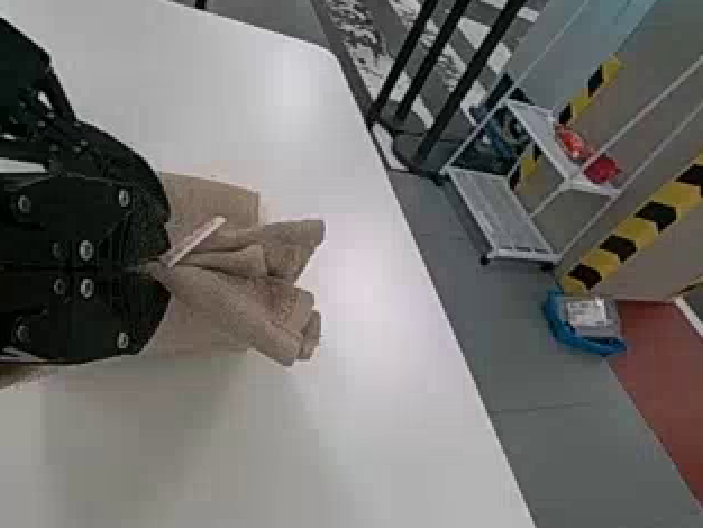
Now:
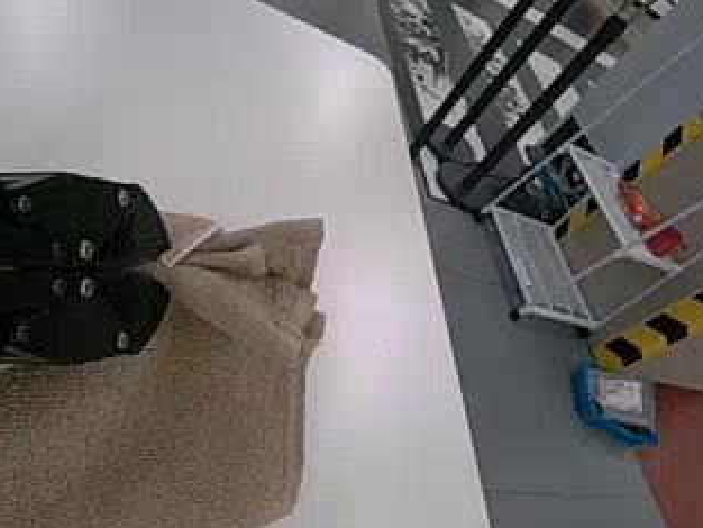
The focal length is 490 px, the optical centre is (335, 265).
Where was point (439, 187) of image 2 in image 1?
[396, 158]
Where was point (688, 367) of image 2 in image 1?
[643, 280]
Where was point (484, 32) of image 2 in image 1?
[414, 8]
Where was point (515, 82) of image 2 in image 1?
[450, 49]
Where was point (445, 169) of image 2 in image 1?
[400, 141]
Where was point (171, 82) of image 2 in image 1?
[172, 90]
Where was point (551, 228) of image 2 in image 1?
[504, 178]
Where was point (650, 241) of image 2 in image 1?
[588, 171]
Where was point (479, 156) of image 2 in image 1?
[428, 124]
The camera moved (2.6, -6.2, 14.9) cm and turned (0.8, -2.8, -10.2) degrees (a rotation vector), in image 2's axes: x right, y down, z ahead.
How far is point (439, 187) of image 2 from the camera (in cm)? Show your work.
Match in image 1: (396, 158)
Lens distortion: small
Corrected for the turn = (396, 158) rotated by (-0.8, 2.8, 10.2) degrees = (438, 179)
Shift in y = 179 − 187 = -8 px, too small to triangulate
Depth ≈ 220.2 cm
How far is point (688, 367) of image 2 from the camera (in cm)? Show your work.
Match in image 1: (643, 280)
Lens distortion: small
Corrected for the turn = (643, 280) rotated by (-0.8, 2.8, 10.2) degrees = (669, 346)
Shift in y = 346 − 367 = -21 px
Pixels from centre = 346 − 265 = 81 px
Depth = (focal length × move down − pixels from centre × move ahead) / shift = (490 × (-6.2) − 81 × 14.9) / (-21) = (-3038 − 1206.9) / (-21) = -4244.9 / (-21) = 202.1 cm
